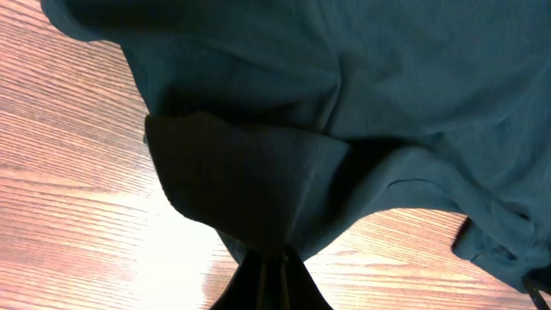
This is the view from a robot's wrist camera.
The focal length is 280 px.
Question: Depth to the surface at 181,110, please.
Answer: roughly 21.3 cm

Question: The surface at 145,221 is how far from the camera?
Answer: roughly 27.6 cm

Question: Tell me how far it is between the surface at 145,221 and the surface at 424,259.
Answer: roughly 31.3 cm

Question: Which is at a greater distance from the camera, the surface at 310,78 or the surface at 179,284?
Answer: the surface at 179,284

